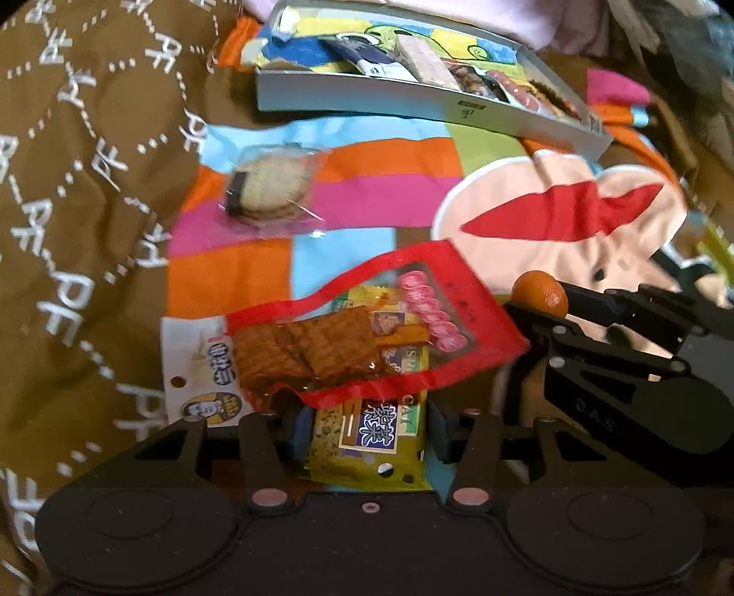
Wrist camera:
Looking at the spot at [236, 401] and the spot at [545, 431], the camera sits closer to the spot at [545, 431].
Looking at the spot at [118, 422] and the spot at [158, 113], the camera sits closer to the spot at [118, 422].
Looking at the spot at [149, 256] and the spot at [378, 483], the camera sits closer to the spot at [378, 483].
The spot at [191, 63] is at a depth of 17.9 cm.
